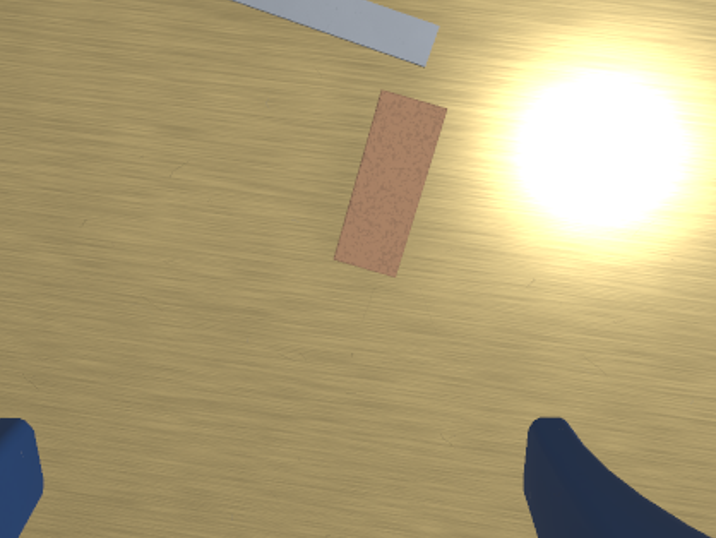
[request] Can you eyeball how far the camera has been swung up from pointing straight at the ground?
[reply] 15 degrees
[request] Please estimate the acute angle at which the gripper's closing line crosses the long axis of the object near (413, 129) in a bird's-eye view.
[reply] 74 degrees
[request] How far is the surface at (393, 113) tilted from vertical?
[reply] 90 degrees
